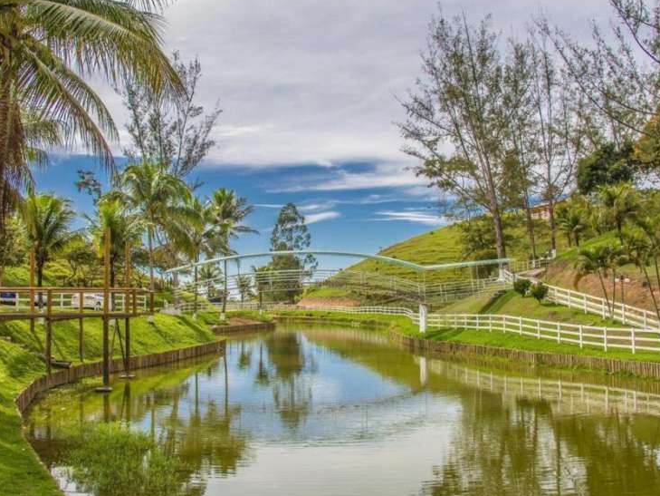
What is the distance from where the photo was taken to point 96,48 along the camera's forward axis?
32.2 feet

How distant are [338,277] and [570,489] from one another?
30.2 m

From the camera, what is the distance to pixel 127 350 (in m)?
22.8

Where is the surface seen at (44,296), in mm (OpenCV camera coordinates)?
(-16499, 2778, 37212)

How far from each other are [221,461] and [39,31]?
8681mm

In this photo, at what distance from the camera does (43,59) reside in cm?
1151

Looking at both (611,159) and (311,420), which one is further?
(611,159)

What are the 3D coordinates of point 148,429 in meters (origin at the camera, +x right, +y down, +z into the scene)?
(-4.03, 4.01, 14.32)

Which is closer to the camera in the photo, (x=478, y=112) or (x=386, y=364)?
(x=386, y=364)

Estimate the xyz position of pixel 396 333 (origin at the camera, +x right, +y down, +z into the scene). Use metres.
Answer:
(4.22, 5.38, 41.53)

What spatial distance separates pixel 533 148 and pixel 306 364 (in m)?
23.2

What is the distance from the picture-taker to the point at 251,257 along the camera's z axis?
41986mm

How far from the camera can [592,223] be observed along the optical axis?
32760 millimetres

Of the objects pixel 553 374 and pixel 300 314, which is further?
pixel 300 314

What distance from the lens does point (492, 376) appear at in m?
23.1

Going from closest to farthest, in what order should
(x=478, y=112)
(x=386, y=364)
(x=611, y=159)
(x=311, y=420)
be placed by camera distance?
(x=311, y=420)
(x=386, y=364)
(x=478, y=112)
(x=611, y=159)

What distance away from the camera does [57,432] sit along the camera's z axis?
1337 cm

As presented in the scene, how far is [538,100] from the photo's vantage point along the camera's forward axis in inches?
1724

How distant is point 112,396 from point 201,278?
4611 centimetres

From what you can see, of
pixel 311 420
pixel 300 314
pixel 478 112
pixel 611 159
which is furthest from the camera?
pixel 300 314

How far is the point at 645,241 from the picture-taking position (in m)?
25.4

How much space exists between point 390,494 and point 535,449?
155 inches

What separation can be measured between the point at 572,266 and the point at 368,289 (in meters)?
11.7
